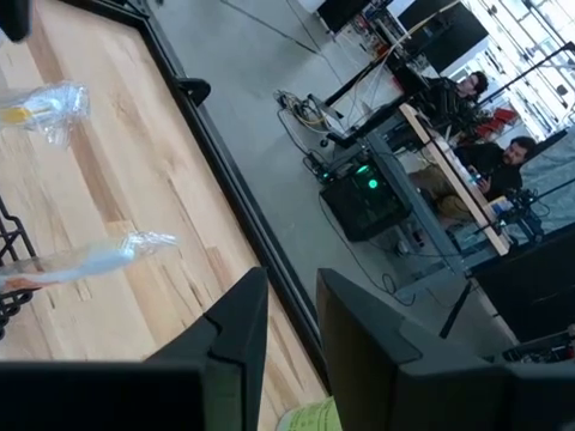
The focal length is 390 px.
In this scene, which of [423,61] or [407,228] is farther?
[407,228]

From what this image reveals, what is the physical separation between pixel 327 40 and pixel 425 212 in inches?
131.61

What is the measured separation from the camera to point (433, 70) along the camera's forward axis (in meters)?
3.231

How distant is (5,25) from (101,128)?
13.12 inches

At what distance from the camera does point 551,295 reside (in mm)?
3728

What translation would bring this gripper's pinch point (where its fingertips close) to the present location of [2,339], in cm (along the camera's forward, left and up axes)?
(17.4, 22.3, -7.8)

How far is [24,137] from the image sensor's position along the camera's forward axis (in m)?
0.390

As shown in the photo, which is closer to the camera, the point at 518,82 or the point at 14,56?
the point at 14,56

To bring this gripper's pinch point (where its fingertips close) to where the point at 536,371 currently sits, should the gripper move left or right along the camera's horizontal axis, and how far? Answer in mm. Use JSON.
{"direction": "right", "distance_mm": 21}

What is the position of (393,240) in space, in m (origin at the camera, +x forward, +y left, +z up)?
(3.522, -0.927, -0.218)

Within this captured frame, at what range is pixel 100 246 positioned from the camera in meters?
0.192

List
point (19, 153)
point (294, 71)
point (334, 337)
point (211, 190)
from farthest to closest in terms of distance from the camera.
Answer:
1. point (294, 71)
2. point (211, 190)
3. point (19, 153)
4. point (334, 337)

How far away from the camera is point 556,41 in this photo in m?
3.535

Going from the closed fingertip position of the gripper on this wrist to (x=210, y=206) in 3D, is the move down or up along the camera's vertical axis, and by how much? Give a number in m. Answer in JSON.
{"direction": "up", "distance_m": 0.032}

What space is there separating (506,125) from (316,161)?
1.623 metres

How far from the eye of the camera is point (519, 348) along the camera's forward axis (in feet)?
10.439

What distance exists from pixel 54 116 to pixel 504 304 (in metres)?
4.407

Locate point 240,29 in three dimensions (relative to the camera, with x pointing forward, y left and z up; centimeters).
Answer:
(384.4, 47.7, 185.8)

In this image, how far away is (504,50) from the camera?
143.55 inches

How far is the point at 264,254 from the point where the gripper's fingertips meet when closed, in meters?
0.484

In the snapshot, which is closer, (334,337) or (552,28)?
(334,337)

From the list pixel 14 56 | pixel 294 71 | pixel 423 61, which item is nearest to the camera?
pixel 14 56

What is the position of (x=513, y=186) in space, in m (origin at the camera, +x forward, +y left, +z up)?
(3.055, -1.687, 0.220)

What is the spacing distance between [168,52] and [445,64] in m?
3.053

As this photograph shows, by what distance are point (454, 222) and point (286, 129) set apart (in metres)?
1.604

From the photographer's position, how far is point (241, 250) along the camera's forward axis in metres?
0.571

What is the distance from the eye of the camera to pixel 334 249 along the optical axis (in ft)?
9.500
